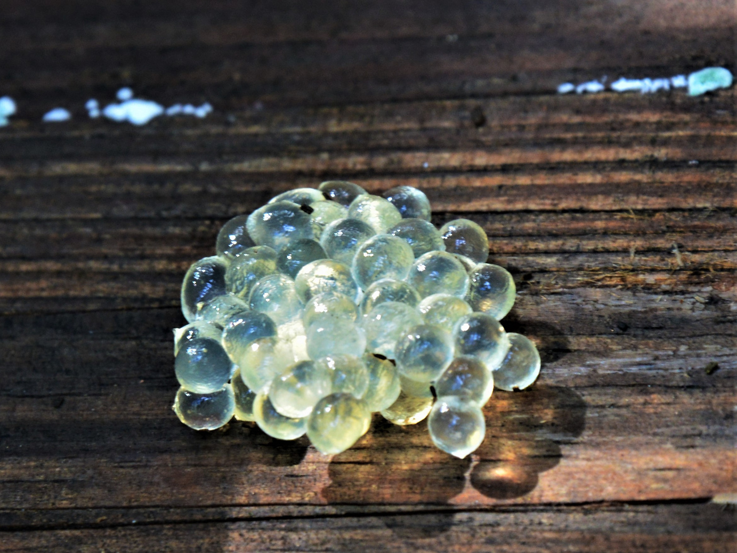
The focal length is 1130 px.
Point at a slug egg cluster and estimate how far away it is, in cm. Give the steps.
Position in the image: (346, 322)
Edges: (176, 330), (535, 349)
Apparent size = √((535 − 176)² + (349 − 330)²) = 360 px
Physical size ≈ 2.5 cm
Depth = focal length × physical size ÷ apparent size = 1130 × 2.5 ÷ 360 = 7.8 cm
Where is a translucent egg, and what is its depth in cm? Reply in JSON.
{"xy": [279, 224], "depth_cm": 8.7}
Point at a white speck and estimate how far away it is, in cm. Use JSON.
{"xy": [133, 111], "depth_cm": 11.3}
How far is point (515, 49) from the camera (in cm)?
11.1
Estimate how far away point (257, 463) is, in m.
0.081
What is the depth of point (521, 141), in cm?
10.2
